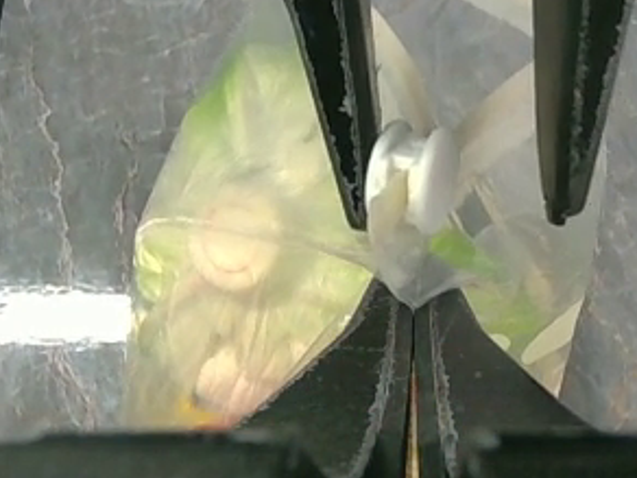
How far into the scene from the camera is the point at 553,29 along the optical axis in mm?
116

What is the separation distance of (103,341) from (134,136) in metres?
0.10

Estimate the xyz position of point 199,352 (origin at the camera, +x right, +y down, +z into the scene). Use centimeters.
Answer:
(-3.6, 3.5, 27.6)

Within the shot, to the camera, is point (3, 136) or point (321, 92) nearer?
point (321, 92)

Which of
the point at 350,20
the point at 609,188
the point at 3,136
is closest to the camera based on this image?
the point at 350,20

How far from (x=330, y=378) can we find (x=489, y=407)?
0.02 m

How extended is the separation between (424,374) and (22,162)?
34.2 centimetres

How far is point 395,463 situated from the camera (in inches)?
2.89

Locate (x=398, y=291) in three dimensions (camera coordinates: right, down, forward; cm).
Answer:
(1.2, 0.8, 12.8)

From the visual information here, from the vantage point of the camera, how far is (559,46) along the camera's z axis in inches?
4.48

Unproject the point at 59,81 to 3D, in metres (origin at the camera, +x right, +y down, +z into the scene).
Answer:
(-0.122, -0.075, 0.419)

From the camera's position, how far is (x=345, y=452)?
0.08 m

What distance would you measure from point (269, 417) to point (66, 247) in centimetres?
32.5

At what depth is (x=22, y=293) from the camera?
38.5cm

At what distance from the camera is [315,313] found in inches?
10.05

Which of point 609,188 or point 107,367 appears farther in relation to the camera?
point 609,188

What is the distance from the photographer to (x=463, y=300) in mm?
124

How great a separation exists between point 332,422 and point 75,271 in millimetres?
324

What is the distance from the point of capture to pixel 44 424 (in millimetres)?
369

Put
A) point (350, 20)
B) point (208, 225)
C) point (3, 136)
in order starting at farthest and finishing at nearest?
point (3, 136), point (208, 225), point (350, 20)

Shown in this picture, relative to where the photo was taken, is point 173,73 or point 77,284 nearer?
point 77,284

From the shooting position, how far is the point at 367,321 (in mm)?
116
